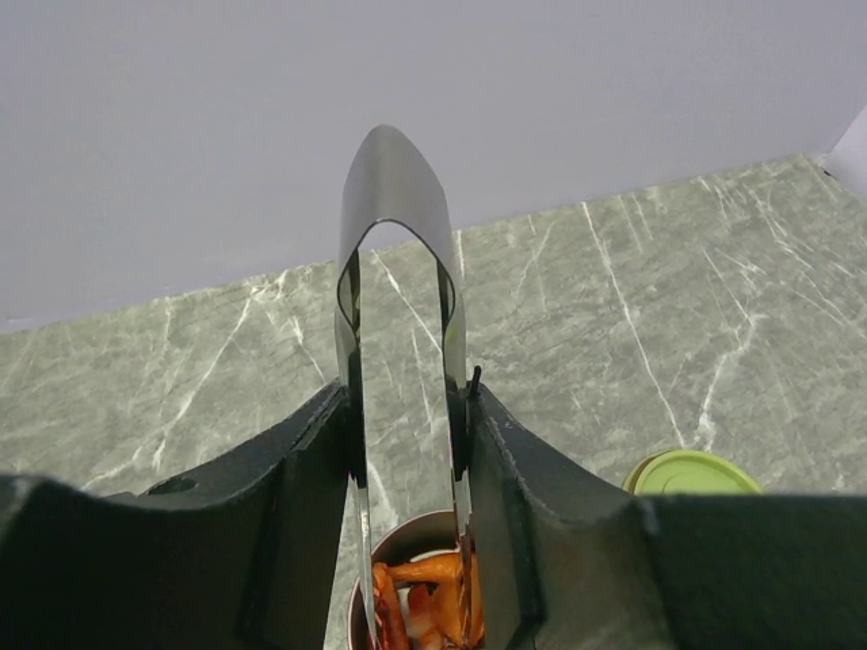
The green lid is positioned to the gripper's right.
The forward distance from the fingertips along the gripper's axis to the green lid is 88 millimeters.
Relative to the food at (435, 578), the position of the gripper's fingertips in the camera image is higher.
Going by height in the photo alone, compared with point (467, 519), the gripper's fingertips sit higher.
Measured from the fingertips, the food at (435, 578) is 211 millimeters away.
